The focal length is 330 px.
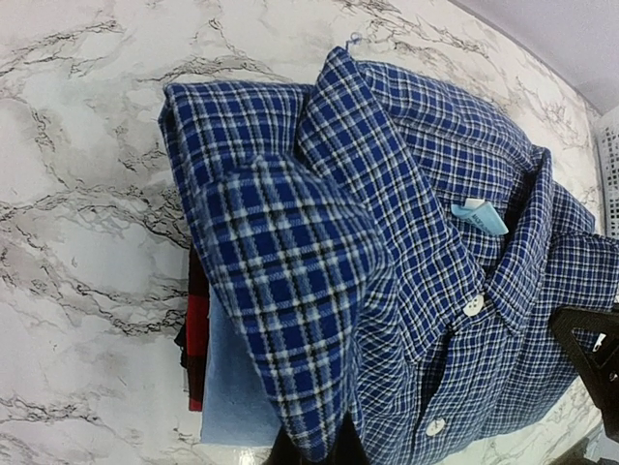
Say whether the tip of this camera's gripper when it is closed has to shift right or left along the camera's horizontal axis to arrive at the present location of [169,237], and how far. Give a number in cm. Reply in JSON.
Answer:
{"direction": "left", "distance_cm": 10.3}

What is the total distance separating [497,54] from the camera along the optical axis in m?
0.351

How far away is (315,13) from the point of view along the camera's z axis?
258 mm

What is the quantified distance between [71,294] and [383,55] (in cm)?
33.9

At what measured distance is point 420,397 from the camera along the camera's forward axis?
14.5 centimetres

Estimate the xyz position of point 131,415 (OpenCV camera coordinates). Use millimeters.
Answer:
(-140, 133, 196)

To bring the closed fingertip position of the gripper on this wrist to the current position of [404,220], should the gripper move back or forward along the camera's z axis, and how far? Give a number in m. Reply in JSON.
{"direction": "forward", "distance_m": 0.019}

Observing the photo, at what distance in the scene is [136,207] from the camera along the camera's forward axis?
0.674 feet

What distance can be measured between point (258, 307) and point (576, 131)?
632mm

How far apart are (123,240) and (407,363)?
19.6 centimetres

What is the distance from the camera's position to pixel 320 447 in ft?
0.212

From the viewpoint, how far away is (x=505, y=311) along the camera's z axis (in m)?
0.142

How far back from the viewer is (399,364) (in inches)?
5.00

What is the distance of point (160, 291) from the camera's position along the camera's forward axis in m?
0.210

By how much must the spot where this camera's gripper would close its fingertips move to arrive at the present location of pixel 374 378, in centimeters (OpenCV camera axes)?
(2.3, 0.3, 3.0)

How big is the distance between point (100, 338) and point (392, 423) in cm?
20.0

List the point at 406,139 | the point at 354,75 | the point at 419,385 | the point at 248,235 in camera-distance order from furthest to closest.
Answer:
the point at 419,385 → the point at 406,139 → the point at 354,75 → the point at 248,235

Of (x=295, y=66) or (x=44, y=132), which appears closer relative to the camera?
(x=44, y=132)

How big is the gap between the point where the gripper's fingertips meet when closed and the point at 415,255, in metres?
0.065

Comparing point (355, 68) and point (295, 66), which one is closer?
point (355, 68)

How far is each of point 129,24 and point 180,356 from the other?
0.268 m

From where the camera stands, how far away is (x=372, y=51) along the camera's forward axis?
277mm

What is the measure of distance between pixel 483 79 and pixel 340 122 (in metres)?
0.347

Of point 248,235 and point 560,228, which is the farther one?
point 560,228

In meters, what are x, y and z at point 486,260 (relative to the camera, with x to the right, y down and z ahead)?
(0.082, 0.010, 0.142)

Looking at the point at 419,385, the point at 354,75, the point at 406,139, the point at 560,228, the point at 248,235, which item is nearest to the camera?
the point at 248,235

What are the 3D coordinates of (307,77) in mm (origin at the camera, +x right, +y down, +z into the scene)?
(-7, -135, 252)
